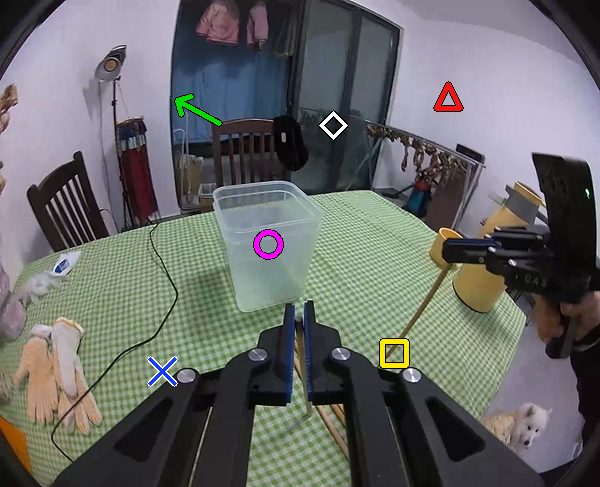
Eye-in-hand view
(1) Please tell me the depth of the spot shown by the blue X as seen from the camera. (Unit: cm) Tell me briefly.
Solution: Depth: 27.4 cm.
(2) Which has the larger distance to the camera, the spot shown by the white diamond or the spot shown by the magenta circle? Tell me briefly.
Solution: I think the spot shown by the white diamond.
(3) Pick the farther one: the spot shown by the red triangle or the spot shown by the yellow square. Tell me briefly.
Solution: The spot shown by the red triangle is deeper.
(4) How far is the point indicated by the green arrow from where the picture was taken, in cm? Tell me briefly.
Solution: Roughly 214.2 cm.
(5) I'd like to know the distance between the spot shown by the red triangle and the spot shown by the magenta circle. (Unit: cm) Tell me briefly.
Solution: Best guess: 286.8 cm.
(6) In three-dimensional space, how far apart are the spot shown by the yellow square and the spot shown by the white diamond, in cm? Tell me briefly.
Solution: Looks like 241.1 cm.
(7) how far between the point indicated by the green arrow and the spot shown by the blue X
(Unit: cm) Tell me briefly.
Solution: Roughly 309.4 cm.
